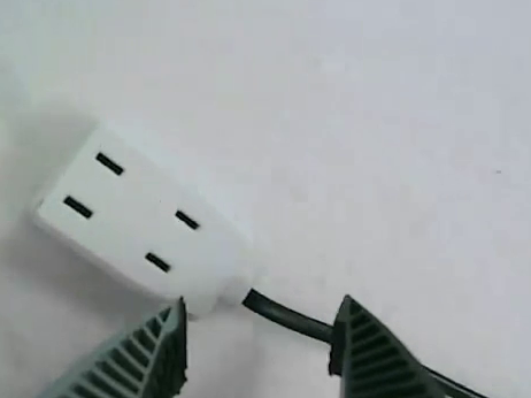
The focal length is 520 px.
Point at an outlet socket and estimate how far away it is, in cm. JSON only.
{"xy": [141, 221], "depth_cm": 13.2}
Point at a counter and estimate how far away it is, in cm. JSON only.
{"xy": [366, 83], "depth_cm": 16.0}
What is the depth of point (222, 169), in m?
0.150
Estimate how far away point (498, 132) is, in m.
0.169
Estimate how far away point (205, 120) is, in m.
0.150
